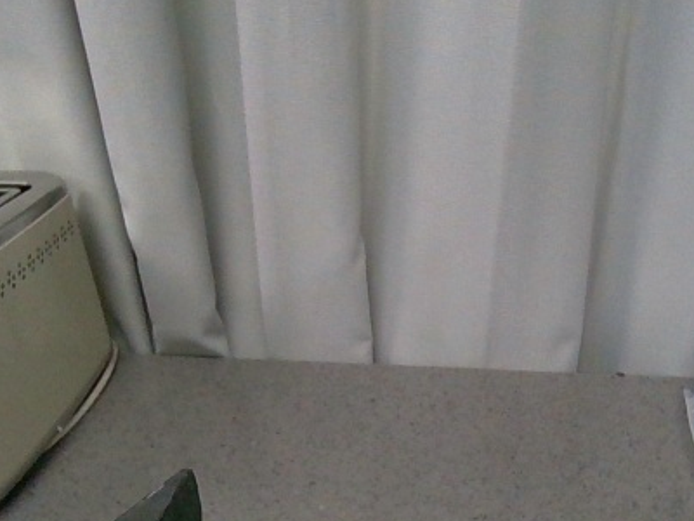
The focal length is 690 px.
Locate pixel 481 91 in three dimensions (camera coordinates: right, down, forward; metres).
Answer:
(0.103, -0.128, 0.531)

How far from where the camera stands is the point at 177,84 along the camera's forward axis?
1.863ft

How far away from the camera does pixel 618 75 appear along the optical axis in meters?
0.529

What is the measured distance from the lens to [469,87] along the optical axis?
20.94 inches

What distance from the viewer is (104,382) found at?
647 mm

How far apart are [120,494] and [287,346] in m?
0.206

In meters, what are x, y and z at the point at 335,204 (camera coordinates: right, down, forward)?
(-0.008, -0.045, 0.580)

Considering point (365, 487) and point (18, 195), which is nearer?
point (365, 487)

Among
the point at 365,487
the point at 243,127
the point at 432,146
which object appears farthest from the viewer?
the point at 243,127

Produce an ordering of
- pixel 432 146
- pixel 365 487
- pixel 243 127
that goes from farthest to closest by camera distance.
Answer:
pixel 243 127 > pixel 432 146 > pixel 365 487

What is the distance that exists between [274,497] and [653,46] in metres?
0.436

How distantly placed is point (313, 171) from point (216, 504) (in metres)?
0.266

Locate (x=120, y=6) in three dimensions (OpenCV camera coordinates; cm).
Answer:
(-15.9, -17.9, 52.7)

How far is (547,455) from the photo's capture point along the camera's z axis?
519mm

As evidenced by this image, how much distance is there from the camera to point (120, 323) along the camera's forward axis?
0.678 meters

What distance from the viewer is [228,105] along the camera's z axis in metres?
0.598

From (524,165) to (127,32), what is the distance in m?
0.313

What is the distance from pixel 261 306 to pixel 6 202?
222 millimetres

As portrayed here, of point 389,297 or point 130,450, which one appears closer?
point 130,450

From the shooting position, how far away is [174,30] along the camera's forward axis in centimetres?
55.5

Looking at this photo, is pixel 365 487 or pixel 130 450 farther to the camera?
pixel 130 450

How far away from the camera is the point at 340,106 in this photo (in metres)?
0.547

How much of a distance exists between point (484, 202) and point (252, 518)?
0.999 feet
